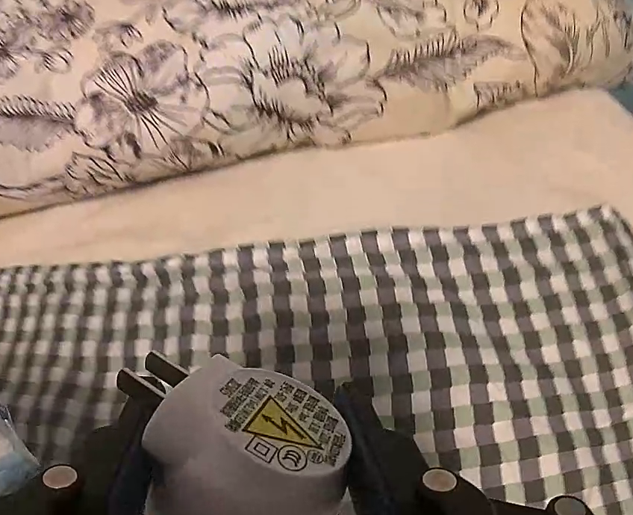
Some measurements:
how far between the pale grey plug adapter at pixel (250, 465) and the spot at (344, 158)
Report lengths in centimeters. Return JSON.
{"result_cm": 30}
